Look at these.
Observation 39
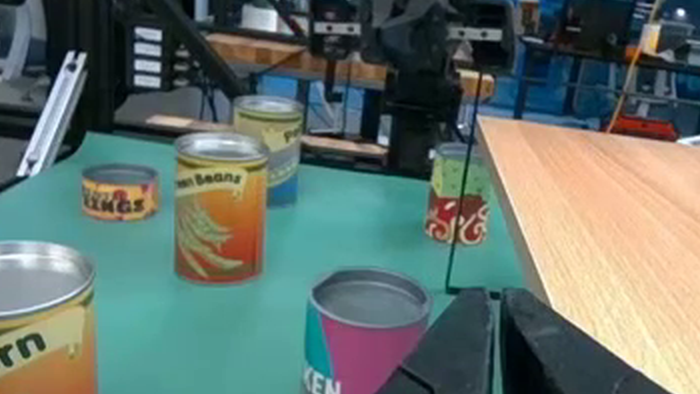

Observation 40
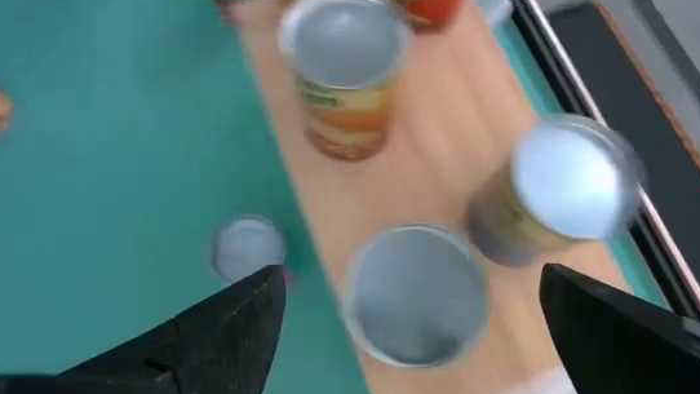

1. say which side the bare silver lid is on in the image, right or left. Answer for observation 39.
left
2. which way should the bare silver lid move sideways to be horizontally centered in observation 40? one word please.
left
